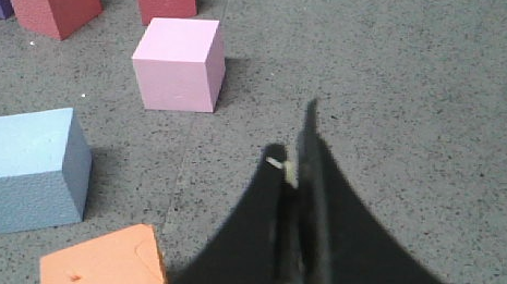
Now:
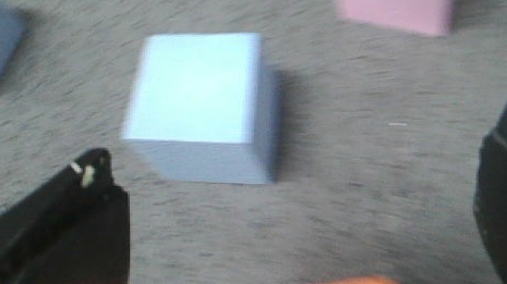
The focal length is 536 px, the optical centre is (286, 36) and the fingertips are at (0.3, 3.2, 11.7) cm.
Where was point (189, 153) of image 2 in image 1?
[17, 192]
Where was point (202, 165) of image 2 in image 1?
[28, 207]
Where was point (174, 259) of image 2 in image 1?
out of view
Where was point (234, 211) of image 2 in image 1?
[52, 244]
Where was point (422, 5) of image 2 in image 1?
[197, 89]
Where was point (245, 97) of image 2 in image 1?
[64, 145]
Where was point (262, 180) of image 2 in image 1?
[76, 217]
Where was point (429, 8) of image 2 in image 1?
[201, 90]
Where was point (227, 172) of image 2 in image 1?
[47, 212]
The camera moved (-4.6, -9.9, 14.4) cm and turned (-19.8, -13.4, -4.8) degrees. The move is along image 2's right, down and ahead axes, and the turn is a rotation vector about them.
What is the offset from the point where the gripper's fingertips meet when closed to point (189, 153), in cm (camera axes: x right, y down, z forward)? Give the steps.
Match in image 1: (17, 192)
Lens distortion: small
Corrected for the turn = (17, 192) rotated by (19.8, 13.4, 4.8) degrees = (163, -18)
Disparity in y = -18 - 153 = -171 px
Pixels from centre = -18 - 36 = -54 px
Depth = (focal length × move down - pixels from centre × move ahead) / disparity = (536 × (-9.9) - (-54) × 14.4) / (-171) = (-5306.4 - (-777.6)) / (-171) = -4528.8 / (-171) = 26.5 cm
Right of the camera = (x - centre x) × depth / focal length = (189 - 286) × 26.5 / 536 = -4.8 cm
Down from the camera = (y - centre y) × depth / focal length = (153 - 36) × 26.5 / 536 = 5.8 cm
From the fingertips = (right, down, depth) - fingertips = (-4.8, 5.8, 26.5) - (0.3, 3.2, 11.7) = (-5.1, 2.6, 14.8) cm
Is that point where the fingertips would close? no
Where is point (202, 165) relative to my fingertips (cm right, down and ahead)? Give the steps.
Match in image 1: (28, 207)
Lens distortion: small
Corrected for the turn = (28, 207) rotated by (19.8, 13.4, 4.8) degrees = (172, -4)
Disparity in y = -4 - 165 = -169 px
Pixels from centre = -4 - 36 = -40 px
Depth = (focal length × move down - pixels from centre × move ahead) / disparity = (536 × (-9.9) - (-40) × 14.4) / (-169) = (-5306.4 - (-576)) / (-169) = -4730.4 / (-169) = 28.0 cm
Right of the camera = (x - centre x) × depth / focal length = (202 - 286) × 28.0 / 536 = -4.4 cm
Down from the camera = (y - centre y) × depth / focal length = (165 - 36) × 28.0 / 536 = 6.7 cm
From the fingertips = (right, down, depth) - fingertips = (-4.4, 6.7, 28.0) - (0.3, 3.2, 11.7) = (-4.7, 3.5, 16.3) cm
Is that point where the fingertips would close? no
